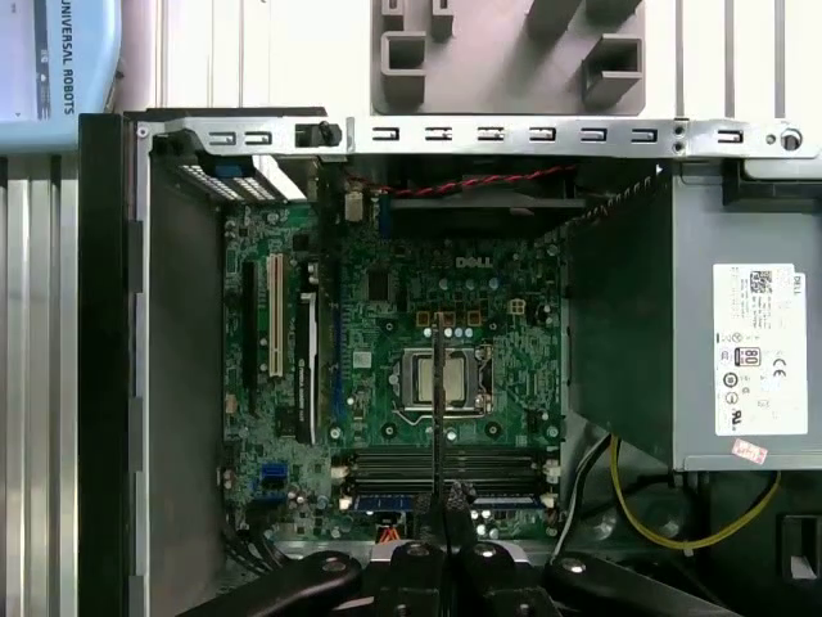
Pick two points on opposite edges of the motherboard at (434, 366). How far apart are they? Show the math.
True size ≈ 24.3 cm
Edges: (225, 366), (560, 366)
Size in pixels = 560 − 225 = 335 px
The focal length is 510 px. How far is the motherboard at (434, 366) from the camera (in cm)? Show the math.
Distance = focal length × true size ÷ size in pixels = 510 × 24.3 ÷ 335 = 37.0 cm
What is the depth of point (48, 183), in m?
0.378
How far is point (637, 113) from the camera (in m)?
0.380
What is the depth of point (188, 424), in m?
0.303
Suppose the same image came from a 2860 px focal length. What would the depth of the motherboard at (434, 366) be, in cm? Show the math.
Distance = focal length × true size ÷ size in pixels = 2860 × 24.3 ÷ 335 = 207.5 cm
